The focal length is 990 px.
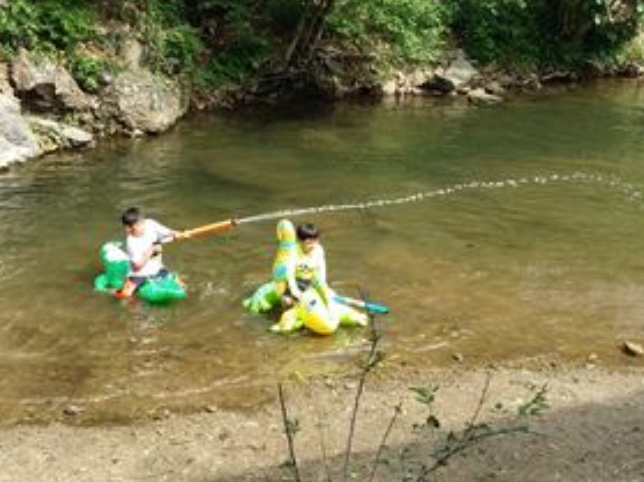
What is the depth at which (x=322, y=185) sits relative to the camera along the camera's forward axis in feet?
48.5

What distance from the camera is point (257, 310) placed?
9.95 metres

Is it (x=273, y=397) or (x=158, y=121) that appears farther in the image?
(x=158, y=121)

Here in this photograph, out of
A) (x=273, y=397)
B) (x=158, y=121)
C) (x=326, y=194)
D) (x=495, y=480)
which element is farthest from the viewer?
(x=158, y=121)

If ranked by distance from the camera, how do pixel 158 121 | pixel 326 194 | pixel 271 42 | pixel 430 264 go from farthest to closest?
pixel 271 42, pixel 158 121, pixel 326 194, pixel 430 264

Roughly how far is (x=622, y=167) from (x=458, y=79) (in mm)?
7363

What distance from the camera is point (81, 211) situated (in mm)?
13180

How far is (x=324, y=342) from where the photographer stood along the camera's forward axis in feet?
30.4

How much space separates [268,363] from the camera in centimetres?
880

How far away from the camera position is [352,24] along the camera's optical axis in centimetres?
1968

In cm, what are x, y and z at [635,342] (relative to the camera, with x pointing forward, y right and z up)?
(939, 299, -97)

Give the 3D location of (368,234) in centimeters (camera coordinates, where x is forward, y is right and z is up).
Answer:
(1261, 59, 9)

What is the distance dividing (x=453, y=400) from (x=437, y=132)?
11.4m

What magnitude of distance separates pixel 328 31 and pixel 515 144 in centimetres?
545

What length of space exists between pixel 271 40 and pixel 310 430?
14.6 metres

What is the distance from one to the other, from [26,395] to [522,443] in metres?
4.00

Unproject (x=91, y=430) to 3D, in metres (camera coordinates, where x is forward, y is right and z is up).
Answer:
(7.55, -1.75, -1.44)

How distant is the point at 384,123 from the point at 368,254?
817cm

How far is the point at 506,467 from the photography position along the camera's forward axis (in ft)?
22.3

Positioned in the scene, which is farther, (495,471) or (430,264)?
(430,264)

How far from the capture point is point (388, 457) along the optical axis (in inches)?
277

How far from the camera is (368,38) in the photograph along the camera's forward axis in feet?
68.8

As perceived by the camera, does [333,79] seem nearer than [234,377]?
No
